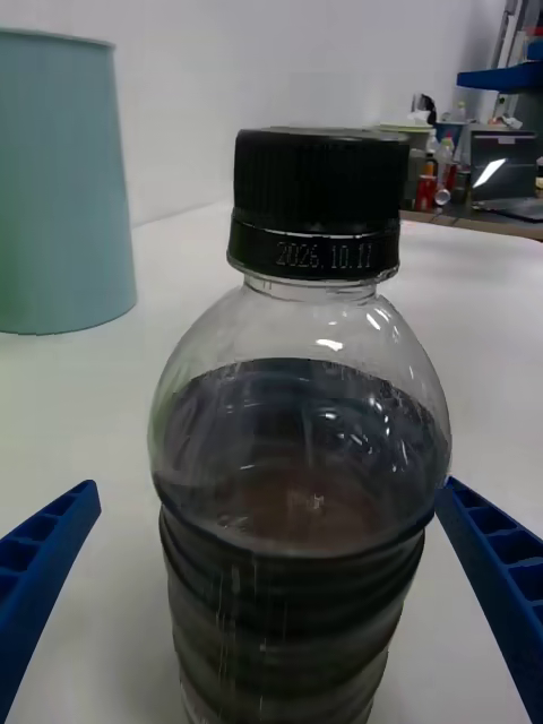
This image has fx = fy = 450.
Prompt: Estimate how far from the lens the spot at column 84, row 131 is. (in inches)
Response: 13.4 in

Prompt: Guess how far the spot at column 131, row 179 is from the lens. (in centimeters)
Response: 67.9 cm

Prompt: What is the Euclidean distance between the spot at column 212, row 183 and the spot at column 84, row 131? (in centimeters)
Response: 54.4 cm

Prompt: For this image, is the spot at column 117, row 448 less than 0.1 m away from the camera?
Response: no

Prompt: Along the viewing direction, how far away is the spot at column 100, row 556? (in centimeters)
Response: 20.5 cm

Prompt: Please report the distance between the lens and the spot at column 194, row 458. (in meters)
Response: 0.086 m

